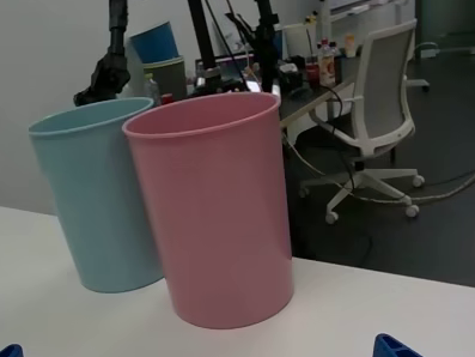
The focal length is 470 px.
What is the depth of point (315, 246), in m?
2.318
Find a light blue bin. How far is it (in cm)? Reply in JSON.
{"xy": [90, 170], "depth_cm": 54.7}
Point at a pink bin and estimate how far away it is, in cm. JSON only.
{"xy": [215, 199], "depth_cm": 44.3}
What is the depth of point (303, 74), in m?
2.362
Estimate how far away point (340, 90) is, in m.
2.166
